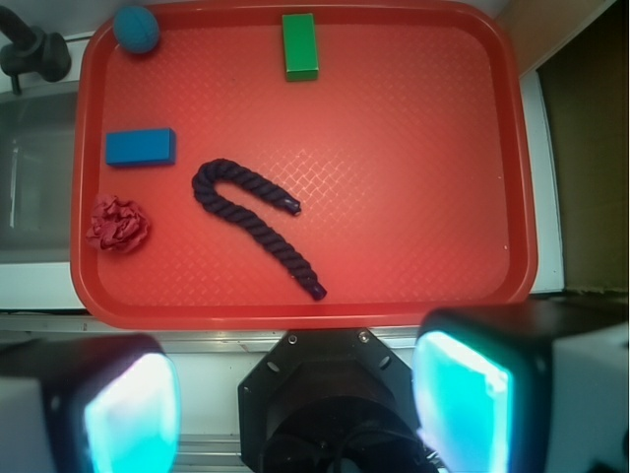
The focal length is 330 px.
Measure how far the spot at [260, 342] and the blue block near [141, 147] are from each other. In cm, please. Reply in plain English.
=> 19.9 centimetres or so.
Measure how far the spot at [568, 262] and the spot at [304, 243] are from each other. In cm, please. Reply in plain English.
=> 24.3 centimetres or so.
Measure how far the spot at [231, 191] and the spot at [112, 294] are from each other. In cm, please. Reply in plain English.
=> 13.9 centimetres or so.
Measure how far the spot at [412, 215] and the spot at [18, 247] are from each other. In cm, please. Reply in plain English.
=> 37.2 centimetres or so.
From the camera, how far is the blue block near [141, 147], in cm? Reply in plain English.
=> 27.9 centimetres or so.
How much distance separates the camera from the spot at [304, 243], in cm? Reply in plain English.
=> About 28.3 centimetres from the camera.
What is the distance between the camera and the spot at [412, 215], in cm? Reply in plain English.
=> Around 28.4 centimetres.
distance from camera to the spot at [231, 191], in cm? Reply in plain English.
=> I'd say 28.3 centimetres.
